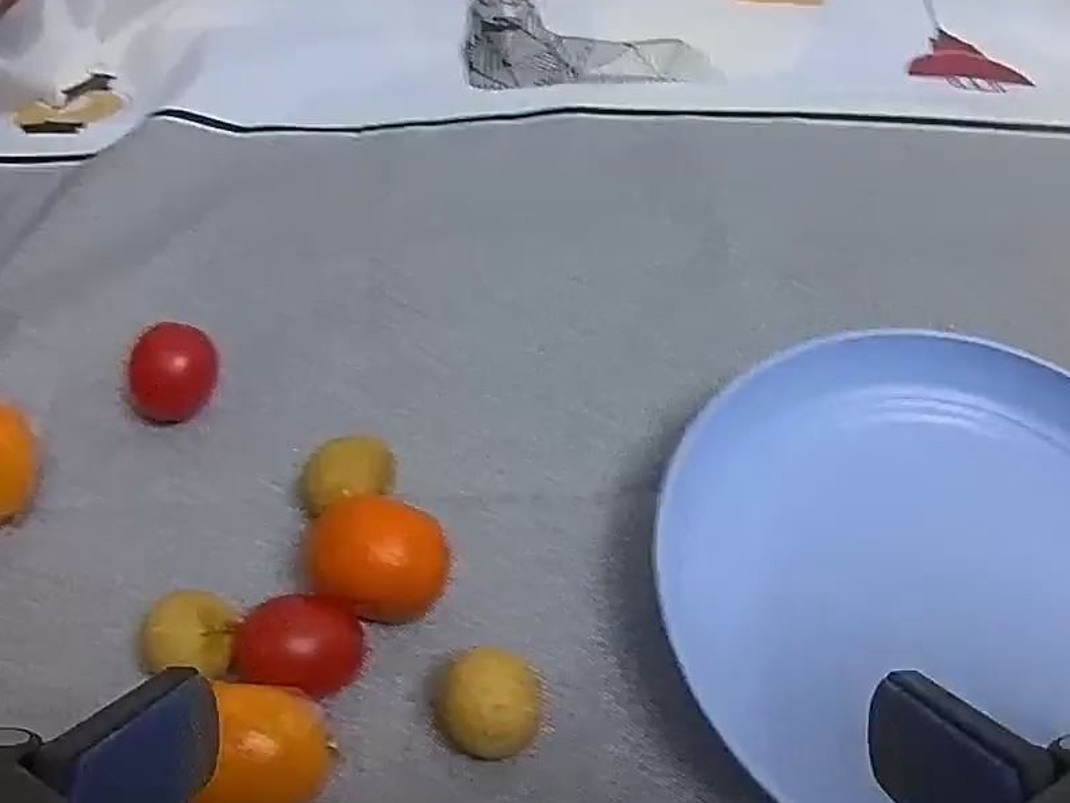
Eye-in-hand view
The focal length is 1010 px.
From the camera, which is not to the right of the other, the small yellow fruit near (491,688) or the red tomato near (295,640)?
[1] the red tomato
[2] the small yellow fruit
1
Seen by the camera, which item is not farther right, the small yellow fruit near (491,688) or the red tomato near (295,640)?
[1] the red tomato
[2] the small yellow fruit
1
